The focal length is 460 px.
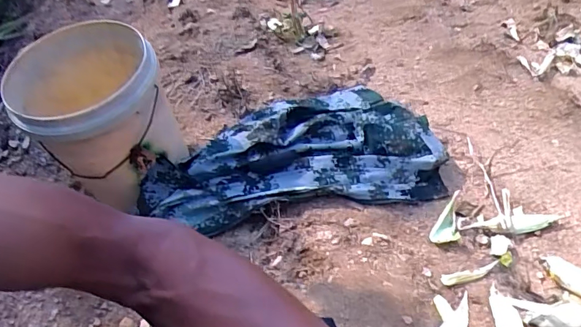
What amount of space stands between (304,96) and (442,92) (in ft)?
1.39

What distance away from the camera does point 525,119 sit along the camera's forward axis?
1239 mm

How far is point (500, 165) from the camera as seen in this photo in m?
1.15

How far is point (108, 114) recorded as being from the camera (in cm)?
95.9

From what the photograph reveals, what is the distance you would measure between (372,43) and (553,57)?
596 mm

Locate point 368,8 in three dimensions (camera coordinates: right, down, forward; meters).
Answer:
(0.317, -0.631, 1.853)

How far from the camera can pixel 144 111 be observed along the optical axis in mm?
966

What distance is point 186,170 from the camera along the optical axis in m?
1.07

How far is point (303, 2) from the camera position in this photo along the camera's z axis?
2.22m

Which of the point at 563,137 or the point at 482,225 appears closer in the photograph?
the point at 482,225

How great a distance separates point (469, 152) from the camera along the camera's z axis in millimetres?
1199

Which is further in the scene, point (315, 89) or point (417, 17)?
point (417, 17)

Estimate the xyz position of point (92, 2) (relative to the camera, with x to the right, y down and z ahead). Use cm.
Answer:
(-107.0, -86.8, 246.2)

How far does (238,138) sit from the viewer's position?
1152mm

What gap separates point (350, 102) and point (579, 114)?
60.8 centimetres

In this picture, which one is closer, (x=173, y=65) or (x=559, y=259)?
(x=559, y=259)

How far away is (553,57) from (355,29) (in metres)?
0.68

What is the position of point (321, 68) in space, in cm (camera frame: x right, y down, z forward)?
(11.2, -34.5, 164.9)

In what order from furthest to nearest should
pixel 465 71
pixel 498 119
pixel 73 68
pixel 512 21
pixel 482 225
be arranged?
pixel 512 21, pixel 465 71, pixel 498 119, pixel 73 68, pixel 482 225

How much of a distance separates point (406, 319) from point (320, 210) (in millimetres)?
304

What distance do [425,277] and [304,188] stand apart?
12.47 inches

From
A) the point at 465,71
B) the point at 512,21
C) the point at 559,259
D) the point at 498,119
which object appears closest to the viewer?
the point at 559,259

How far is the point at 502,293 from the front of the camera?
2.911 feet
